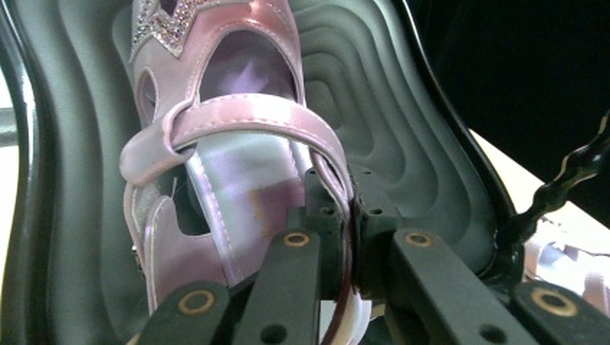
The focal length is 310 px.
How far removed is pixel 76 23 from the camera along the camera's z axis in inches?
6.81

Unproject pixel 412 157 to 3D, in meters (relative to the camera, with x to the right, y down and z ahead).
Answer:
(0.074, -0.011, 0.217)

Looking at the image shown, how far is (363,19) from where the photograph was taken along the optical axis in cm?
25.3

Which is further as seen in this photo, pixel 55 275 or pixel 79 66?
pixel 79 66

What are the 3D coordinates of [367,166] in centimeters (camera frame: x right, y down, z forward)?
(4.1, -0.4, 20.6)

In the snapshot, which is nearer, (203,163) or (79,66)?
(203,163)

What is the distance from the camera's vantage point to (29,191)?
0.439 ft

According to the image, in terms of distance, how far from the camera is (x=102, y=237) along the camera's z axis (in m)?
0.142

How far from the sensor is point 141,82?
11.0 cm

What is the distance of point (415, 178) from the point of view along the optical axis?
21.1 centimetres

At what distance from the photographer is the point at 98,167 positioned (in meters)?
0.151

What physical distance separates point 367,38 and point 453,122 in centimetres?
9.5

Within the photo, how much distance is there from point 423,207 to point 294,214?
141 mm

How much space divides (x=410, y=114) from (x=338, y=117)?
5.7 centimetres

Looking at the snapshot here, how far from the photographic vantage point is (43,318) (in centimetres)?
12.5

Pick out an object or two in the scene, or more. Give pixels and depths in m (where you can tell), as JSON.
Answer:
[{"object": "dark shelf", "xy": [402, 130], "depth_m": 0.225}, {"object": "pink sandal", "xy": [216, 144]}]

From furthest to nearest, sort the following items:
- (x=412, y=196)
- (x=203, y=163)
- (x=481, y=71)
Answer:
(x=481, y=71), (x=412, y=196), (x=203, y=163)

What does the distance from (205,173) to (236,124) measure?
0.045m
